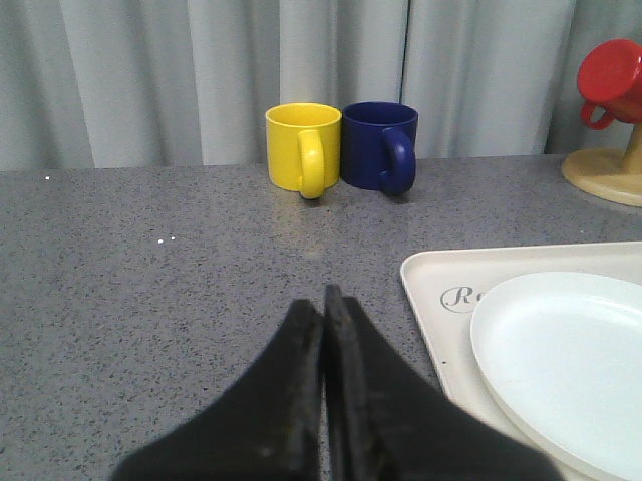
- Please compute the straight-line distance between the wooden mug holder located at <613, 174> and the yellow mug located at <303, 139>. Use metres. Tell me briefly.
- Best guess: 0.373m.
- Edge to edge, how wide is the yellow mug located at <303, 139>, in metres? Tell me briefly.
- Roughly 0.084m.
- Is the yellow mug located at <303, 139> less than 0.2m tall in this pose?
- Yes
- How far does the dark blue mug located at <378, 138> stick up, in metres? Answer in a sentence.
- It stands 0.080m high.
